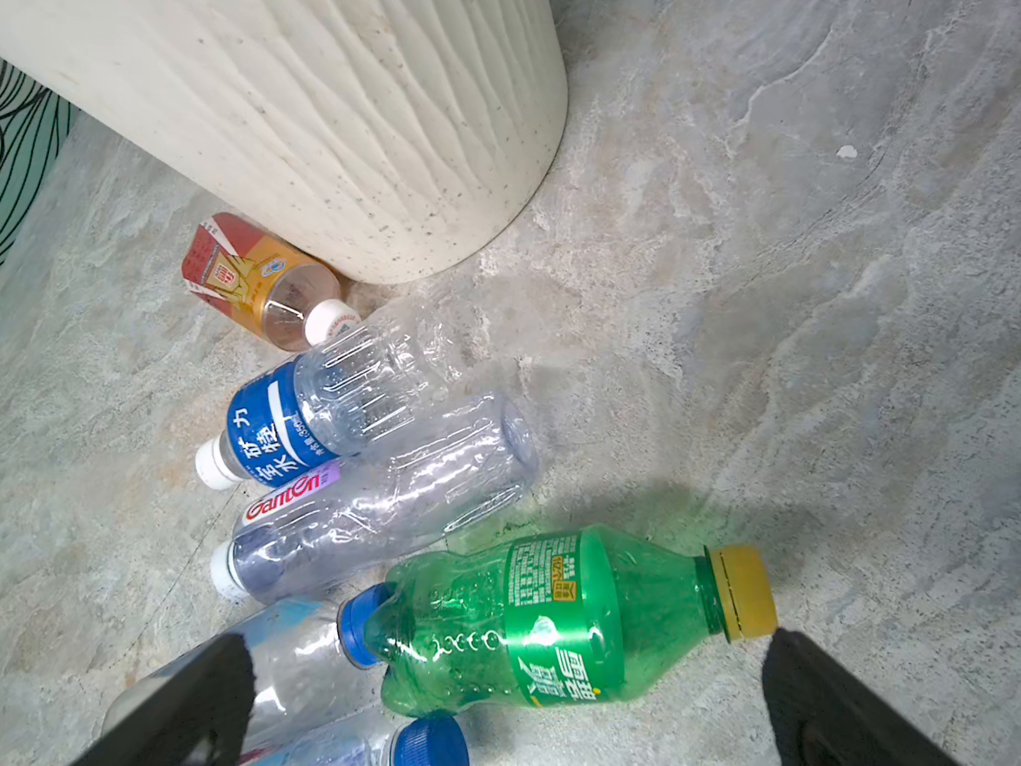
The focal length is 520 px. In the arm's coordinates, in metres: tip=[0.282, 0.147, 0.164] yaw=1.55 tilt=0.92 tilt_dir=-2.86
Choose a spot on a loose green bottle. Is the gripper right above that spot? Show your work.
Loose green bottle: at (545, 614)
Spot straight below the gripper: (604, 629)
Offset right in the picture ~ -0.022 m
Offset up in the picture ~ 0.005 m
Picture right, in the arm's axes = (cos(yaw), sin(yaw)) = (cos(1.55), sin(1.55)) = (0.021, 1.000)
Picture up, in the arm's axes = (-sin(yaw), cos(yaw)) = (-1.000, 0.021)
Move = offset right * picture right + offset up * picture up = -0.022 * (0.021, 1.000) + 0.005 * (-1.000, 0.021) = (-0.005, -0.022) m
Target = tip + move = (0.282, 0.147) + (-0.005, -0.022) = (0.277, 0.125) m
Length of the move = sqrt((-0.005)**2 + (-0.022)**2) = 0.023 m
Lined up (within 0.02 m)? 0.023 >= 0.02, so no
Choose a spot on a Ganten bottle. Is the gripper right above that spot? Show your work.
Ganten bottle: at (386, 502)
Spot straight below the gripper: (604, 629)
Offset right in the picture ~ -0.102 m
Offset up in the picture ~ 0.049 m
Picture right, in the arm's axes = (cos(yaw), sin(yaw)) = (cos(1.55), sin(1.55)) = (0.021, 1.000)
Picture up, in the arm's axes = (-sin(yaw), cos(yaw)) = (-1.000, 0.021)
Move = offset right * picture right + offset up * picture up = -0.102 * (0.021, 1.000) + 0.049 * (-1.000, 0.021) = (-0.051, -0.101) m
Target = tip + move = (0.282, 0.147) + (-0.051, -0.101) = (0.231, 0.046) m
Length of the move = sqrt((-0.051)**2 + (-0.101)**2) = 0.113 m
Lined up (within 0.02 m)? 0.113 >= 0.02, so no
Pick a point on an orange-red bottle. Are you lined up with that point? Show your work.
Orange-red bottle: at (251, 280)
Spot straight below the gripper: (604, 629)
Offset right in the picture ~ -0.201 m
Offset up in the picture ~ 0.177 m
Picture right, in the arm's axes = (cos(yaw), sin(yaw)) = (cos(1.55), sin(1.55)) = (0.021, 1.000)
Picture up, in the arm's axes = (-sin(yaw), cos(yaw)) = (-1.000, 0.021)
Move = offset right * picture right + offset up * picture up = -0.201 * (0.021, 1.000) + 0.177 * (-1.000, 0.021) = (-0.181, -0.197) m
Target = tip + move = (0.282, 0.147) + (-0.181, -0.197) = (0.101, -0.050) m
Length of the move = sqrt((-0.181)**2 + (-0.197)**2) = 0.268 m
Lined up (within 0.02 m)? 0.268 >= 0.02, so no
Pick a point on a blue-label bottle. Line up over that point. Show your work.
Blue-label bottle: at (306, 416)
Spot straight below the gripper: (604, 629)
Offset right in the picture ~ -0.147 m
Offset up in the picture ~ 0.090 m
Picture right, in the arm's axes = (cos(yaw), sin(yaw)) = (cos(1.55), sin(1.55)) = (0.021, 1.000)
Picture up, in the arm's axes = (-sin(yaw), cos(yaw)) = (-1.000, 0.021)
Move = offset right * picture right + offset up * picture up = -0.147 * (0.021, 1.000) + 0.090 * (-1.000, 0.021) = (-0.093, -0.145) m
Target = tip + move = (0.282, 0.147) + (-0.093, -0.145) = (0.189, 0.002) m
Length of the move = sqrt((-0.093)**2 + (-0.145)**2) = 0.172 m
Lined up before moving (within 0.02 m)? 0.172 >= 0.02, so no
